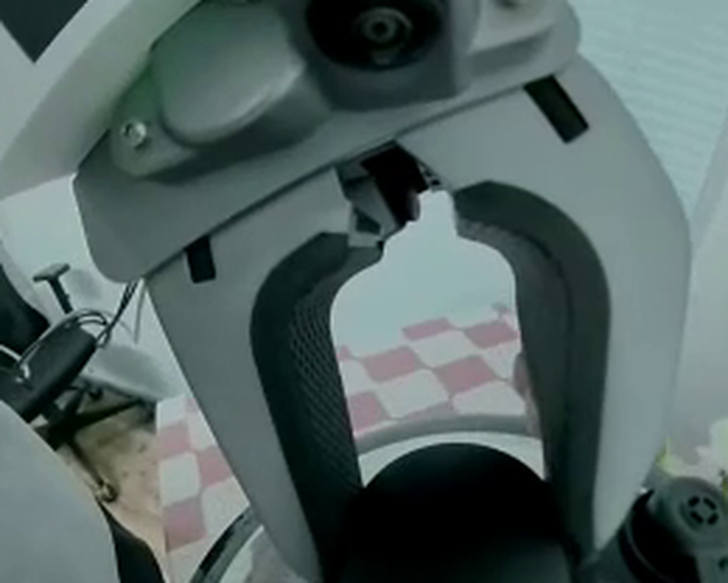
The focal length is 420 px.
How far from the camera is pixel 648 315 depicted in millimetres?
73

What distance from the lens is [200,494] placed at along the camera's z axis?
46.7 cm

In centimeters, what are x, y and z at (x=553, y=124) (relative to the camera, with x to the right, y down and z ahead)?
(3.4, -3.3, 7.8)

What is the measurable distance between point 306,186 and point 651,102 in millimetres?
618

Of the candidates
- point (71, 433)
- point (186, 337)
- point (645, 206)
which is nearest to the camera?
point (645, 206)

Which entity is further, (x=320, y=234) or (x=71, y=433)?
(x=71, y=433)

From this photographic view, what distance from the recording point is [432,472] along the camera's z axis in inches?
4.62

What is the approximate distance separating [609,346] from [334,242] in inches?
2.30

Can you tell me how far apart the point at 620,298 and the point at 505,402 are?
1.670 ft

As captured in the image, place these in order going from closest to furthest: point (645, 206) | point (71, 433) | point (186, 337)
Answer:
1. point (645, 206)
2. point (186, 337)
3. point (71, 433)

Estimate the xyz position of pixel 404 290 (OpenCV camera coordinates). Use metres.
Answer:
(0.079, -0.004, 0.864)

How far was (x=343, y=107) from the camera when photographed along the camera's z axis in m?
0.082

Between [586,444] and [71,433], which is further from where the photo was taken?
[71,433]

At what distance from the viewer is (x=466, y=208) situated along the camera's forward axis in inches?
3.33

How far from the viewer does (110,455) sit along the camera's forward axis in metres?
1.519

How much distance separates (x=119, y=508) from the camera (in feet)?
4.303

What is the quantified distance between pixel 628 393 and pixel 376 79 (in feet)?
0.248

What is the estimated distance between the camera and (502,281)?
75.4 cm

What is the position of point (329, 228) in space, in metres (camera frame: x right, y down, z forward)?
(-0.007, -0.012, 0.087)

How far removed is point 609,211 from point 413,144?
39 millimetres

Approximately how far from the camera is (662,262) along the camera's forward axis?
0.072 meters

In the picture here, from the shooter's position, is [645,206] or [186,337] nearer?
[645,206]

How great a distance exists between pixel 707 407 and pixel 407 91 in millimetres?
844
